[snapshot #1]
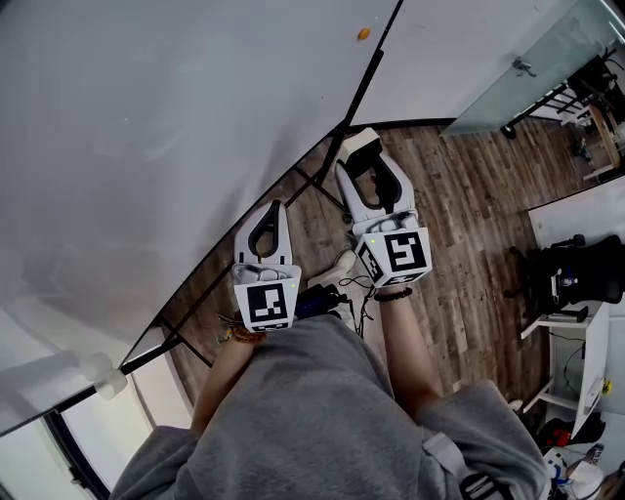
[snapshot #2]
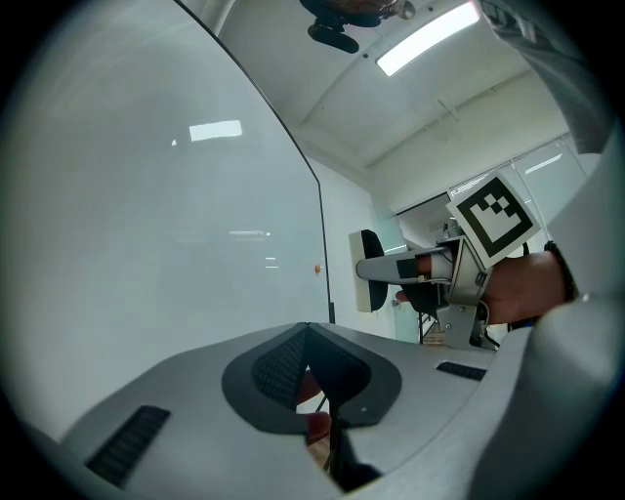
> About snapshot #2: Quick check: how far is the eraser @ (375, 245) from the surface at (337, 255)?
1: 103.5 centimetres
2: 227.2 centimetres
1
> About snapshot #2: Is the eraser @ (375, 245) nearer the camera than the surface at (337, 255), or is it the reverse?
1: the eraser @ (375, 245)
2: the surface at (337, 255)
1
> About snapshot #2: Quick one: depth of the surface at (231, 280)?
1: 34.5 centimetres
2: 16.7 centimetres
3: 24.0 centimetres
2
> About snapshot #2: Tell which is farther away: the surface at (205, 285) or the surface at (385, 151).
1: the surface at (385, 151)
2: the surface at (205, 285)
1
